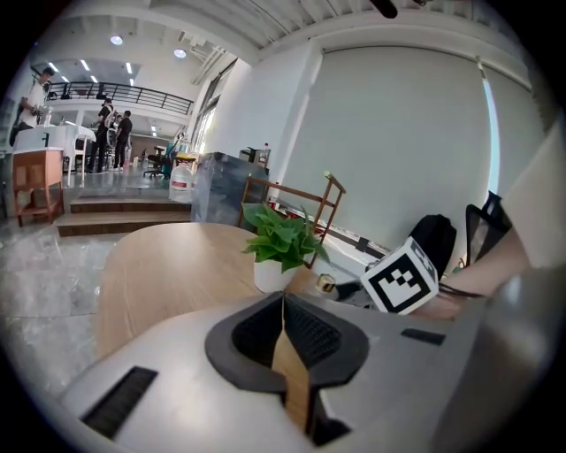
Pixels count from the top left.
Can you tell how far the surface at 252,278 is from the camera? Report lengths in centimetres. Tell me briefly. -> The surface at 252,278 appears at a camera distance of 33.3 centimetres.
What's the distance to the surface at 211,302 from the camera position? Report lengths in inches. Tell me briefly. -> From where the picture was taken, the surface at 211,302 is about 8.9 inches away.
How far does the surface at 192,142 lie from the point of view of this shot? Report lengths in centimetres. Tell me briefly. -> The surface at 192,142 is at a depth of 415.9 centimetres.
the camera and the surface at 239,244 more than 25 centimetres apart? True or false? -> True
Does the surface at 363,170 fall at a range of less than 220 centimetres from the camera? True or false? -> True
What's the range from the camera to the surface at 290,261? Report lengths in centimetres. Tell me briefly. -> The surface at 290,261 lies at roughly 24.8 centimetres from the camera.
